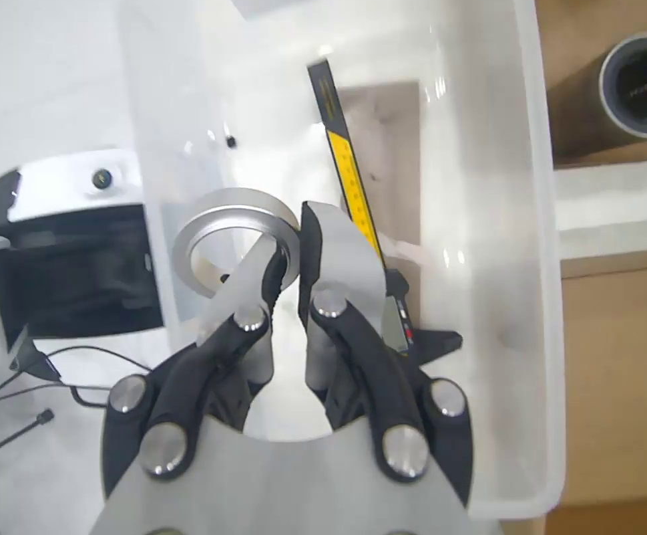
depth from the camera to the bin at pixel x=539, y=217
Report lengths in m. Approximately 0.141m.
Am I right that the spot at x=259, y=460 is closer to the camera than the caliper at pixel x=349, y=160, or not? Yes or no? yes
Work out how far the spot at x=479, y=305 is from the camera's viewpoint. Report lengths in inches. 9.5in or so.
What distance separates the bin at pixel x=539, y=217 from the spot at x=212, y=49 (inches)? Somewhere around 9.8in.
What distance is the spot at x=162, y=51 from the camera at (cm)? 16.8cm from the camera.
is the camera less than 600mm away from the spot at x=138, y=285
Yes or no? no
